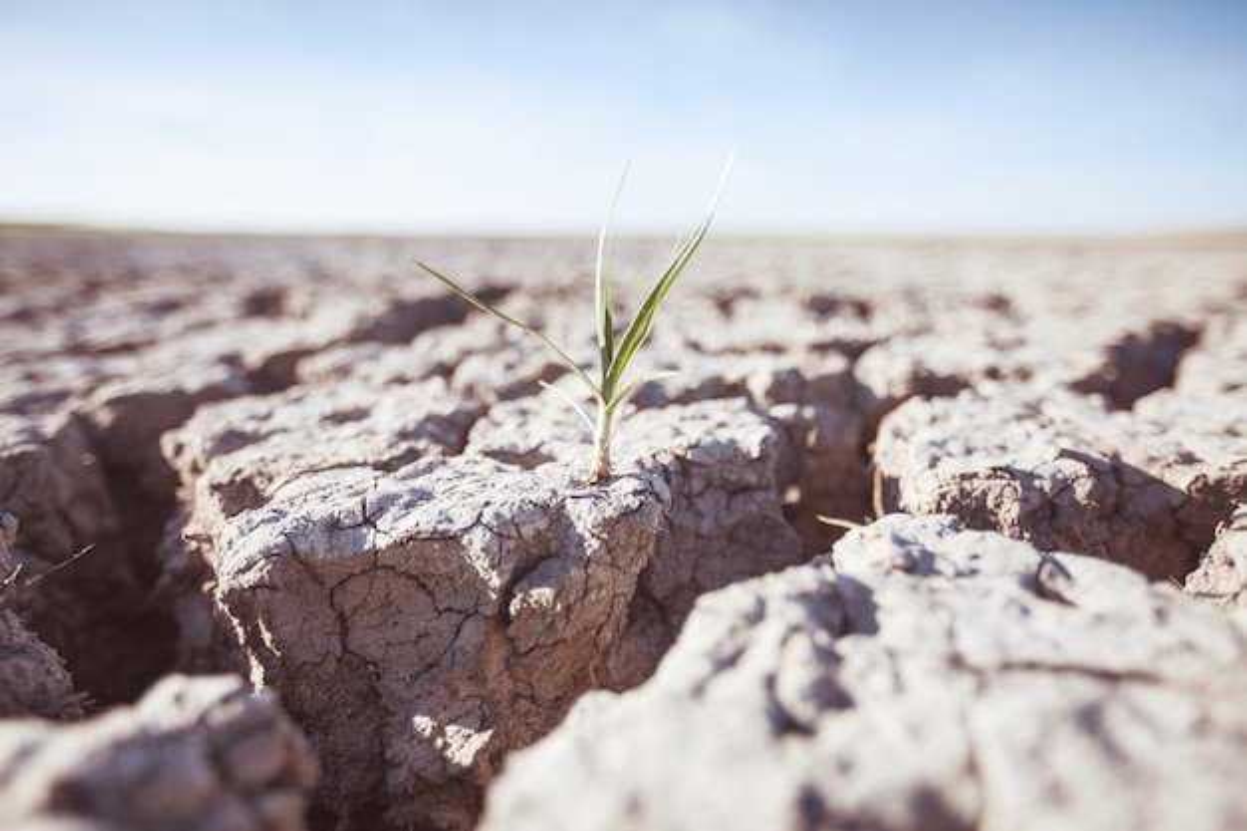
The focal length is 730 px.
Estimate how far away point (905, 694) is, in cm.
13.2
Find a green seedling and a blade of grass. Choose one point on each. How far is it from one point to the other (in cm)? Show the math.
Green seedling: pixel (610, 345), depth ≈ 19.6 cm
Blade of grass: pixel (658, 295), depth ≈ 18.7 cm
Offset across the image ≈ 1.7 cm
Depth offset = 19.6 - 18.7 = 0.9 cm
Straight-line distance = √(offset across the image² + depth offset²) = √(1.7² + 0.9²) = 1.9 cm
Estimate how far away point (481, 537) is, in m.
0.187
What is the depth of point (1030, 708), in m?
0.126
